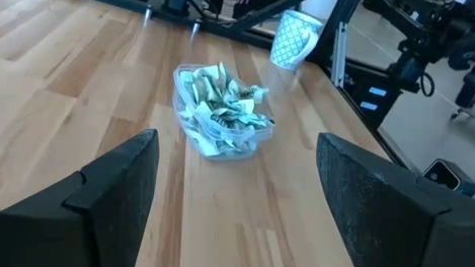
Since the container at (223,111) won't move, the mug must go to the left in the image to meet it.
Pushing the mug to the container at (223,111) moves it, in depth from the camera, closer
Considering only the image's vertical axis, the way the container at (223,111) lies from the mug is down.
